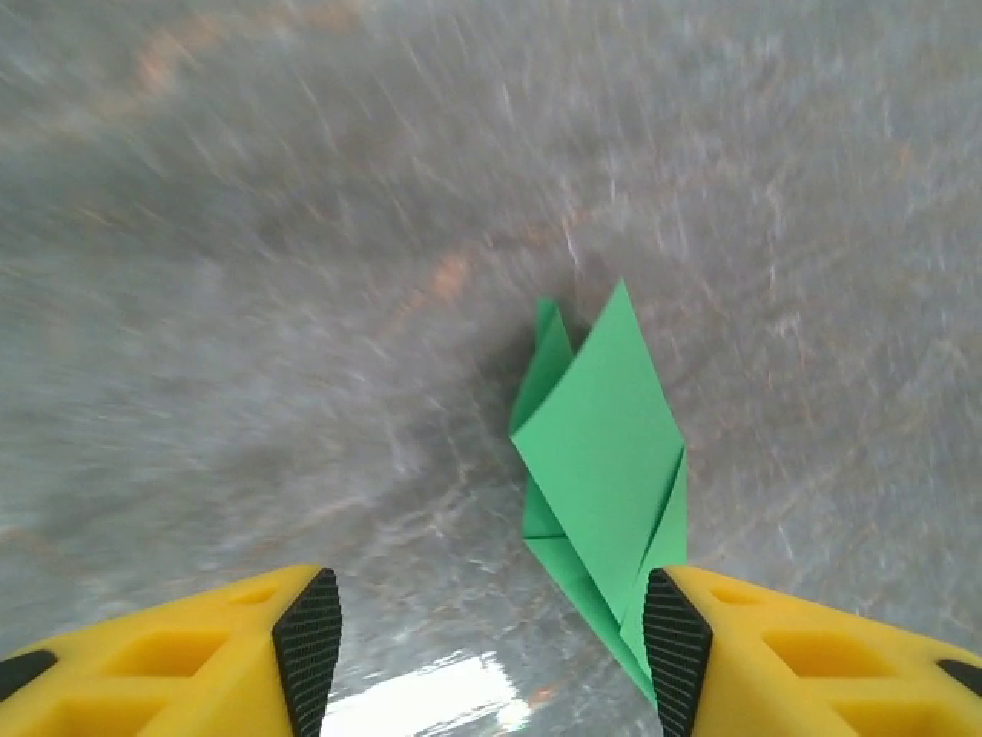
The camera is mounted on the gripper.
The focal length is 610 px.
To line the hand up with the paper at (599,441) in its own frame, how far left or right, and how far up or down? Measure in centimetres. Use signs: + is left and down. (-4.0, 5.2)
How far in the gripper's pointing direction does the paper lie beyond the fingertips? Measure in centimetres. 12.5
